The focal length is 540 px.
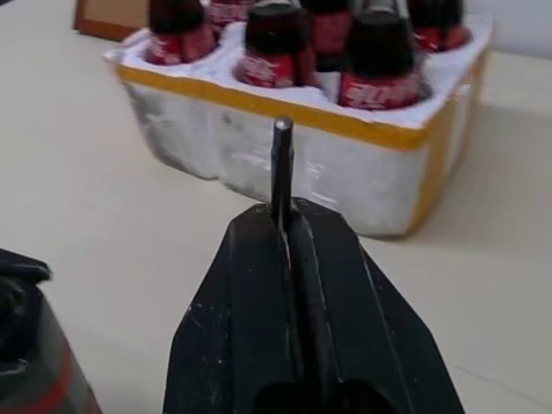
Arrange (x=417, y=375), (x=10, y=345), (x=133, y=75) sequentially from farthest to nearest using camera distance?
(x=133, y=75), (x=10, y=345), (x=417, y=375)

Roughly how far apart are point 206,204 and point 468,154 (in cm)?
21.8

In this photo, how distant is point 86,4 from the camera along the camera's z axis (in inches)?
26.72

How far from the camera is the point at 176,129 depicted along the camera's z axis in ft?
1.349

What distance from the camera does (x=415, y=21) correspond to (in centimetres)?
37.0

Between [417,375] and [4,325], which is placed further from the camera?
[4,325]

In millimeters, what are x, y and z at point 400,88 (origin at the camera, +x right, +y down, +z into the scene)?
(75, -71, 326)

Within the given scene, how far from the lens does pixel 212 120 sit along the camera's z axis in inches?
15.06

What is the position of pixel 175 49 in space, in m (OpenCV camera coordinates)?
(-0.076, -0.119, 0.393)

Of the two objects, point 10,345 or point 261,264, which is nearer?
point 261,264

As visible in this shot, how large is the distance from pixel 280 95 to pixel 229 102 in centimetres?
3.8

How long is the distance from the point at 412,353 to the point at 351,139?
0.269 m

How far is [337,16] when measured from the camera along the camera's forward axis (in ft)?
1.310

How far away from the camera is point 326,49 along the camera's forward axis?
407 mm

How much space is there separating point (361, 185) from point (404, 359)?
0.938 ft

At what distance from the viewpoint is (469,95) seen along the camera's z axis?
378mm

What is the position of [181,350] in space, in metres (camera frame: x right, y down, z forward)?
(-0.012, 0.017, 0.065)

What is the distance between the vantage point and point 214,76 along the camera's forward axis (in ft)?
1.204

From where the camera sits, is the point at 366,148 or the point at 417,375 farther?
the point at 366,148

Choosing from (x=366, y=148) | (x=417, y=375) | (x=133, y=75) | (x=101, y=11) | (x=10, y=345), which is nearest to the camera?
(x=417, y=375)

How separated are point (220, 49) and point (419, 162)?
177mm

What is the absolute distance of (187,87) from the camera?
1.228ft

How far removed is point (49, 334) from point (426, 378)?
0.141 meters
